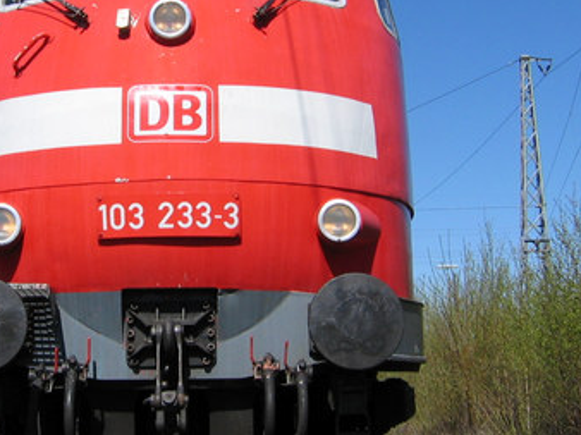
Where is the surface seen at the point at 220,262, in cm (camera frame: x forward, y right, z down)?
(593, -37, 24)

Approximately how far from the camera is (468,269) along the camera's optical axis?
54.3 feet

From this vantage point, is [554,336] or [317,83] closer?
[317,83]

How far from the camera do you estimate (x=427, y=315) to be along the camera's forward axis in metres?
17.7

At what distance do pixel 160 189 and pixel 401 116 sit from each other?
1.95 metres

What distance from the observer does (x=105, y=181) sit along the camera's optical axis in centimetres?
595

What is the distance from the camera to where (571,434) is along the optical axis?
1213 centimetres

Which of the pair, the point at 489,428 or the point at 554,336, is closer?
the point at 554,336

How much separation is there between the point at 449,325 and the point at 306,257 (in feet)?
34.5

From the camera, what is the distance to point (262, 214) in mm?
6029

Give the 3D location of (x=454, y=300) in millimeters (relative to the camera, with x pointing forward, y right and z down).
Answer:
(16425, 2367, 1187)

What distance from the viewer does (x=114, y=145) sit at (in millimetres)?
5979

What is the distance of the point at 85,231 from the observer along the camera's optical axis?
19.5 ft

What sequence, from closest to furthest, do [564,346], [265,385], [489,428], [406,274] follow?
[265,385] → [406,274] → [564,346] → [489,428]

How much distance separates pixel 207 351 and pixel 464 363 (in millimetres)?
10431

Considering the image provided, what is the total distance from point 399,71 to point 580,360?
5159 millimetres

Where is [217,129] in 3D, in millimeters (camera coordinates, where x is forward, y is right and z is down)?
(6054, -402, -484)

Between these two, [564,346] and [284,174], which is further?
[564,346]

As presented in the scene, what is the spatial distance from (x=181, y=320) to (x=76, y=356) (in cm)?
59

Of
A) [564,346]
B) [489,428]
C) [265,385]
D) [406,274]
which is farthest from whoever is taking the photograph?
[489,428]

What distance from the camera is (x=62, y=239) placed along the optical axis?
235 inches

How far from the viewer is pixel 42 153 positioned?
6.07 m

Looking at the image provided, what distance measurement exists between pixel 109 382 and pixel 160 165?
1191 mm
